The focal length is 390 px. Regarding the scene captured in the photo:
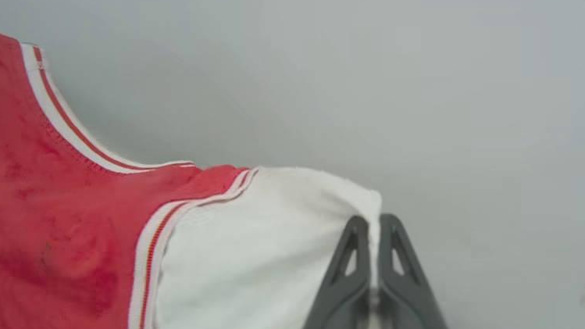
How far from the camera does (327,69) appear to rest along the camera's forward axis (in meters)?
0.49

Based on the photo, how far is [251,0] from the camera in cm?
49.9

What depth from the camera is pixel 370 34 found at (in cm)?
44.6

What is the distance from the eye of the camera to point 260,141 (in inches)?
23.63

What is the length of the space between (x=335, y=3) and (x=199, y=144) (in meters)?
0.33

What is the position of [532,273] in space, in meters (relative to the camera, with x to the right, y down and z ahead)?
(0.342, 0.155, 0.481)

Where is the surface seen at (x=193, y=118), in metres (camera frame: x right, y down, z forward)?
(-0.151, -0.070, 0.643)

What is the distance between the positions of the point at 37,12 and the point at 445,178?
682mm

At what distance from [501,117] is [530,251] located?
20.3 centimetres

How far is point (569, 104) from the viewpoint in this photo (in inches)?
14.52

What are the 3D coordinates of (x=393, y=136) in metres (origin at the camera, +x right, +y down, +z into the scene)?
(0.131, -0.038, 0.490)

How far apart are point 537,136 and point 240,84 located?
395mm

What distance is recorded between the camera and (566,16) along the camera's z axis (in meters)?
0.34

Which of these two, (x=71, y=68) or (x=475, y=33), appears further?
(x=71, y=68)

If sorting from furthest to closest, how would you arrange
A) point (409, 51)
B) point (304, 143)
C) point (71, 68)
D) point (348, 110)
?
point (71, 68), point (304, 143), point (348, 110), point (409, 51)

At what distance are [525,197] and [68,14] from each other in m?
0.72

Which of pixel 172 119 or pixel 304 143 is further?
pixel 172 119

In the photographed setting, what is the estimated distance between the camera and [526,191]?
0.43 meters

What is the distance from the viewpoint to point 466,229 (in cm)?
50.0

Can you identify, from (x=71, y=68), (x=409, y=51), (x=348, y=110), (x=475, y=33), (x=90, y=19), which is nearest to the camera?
(x=475, y=33)

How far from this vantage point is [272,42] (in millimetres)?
512

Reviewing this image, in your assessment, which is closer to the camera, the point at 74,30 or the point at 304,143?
the point at 304,143

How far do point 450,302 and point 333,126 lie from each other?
0.35 meters
